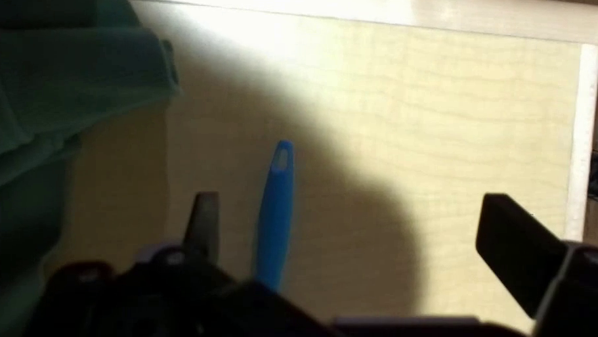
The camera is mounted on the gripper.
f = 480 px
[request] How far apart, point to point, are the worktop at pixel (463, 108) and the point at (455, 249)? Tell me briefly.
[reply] 0.077 metres or so.
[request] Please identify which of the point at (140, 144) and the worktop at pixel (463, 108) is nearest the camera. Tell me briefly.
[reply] That would be the point at (140, 144).
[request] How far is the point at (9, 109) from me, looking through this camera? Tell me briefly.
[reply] The point at (9, 109) sits about 0.147 metres away.
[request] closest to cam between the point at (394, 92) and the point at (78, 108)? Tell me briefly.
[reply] The point at (78, 108), it seems.
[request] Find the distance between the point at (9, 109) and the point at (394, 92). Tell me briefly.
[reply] Somewhere around 0.178 metres.
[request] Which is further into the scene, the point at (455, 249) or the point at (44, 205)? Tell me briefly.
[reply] The point at (455, 249) is further away.
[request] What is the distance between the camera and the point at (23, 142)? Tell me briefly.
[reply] Somewhere near 0.158 metres.
